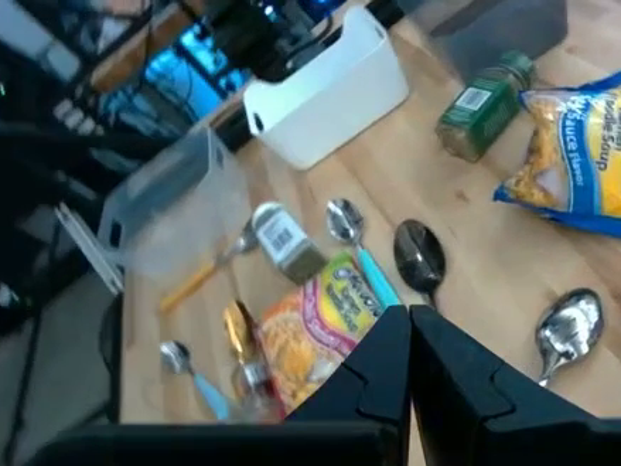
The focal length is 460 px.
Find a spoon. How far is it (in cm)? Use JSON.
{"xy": [570, 325], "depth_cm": 31.6}
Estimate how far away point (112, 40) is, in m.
1.586
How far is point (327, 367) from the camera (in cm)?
34.3
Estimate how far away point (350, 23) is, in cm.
59.5
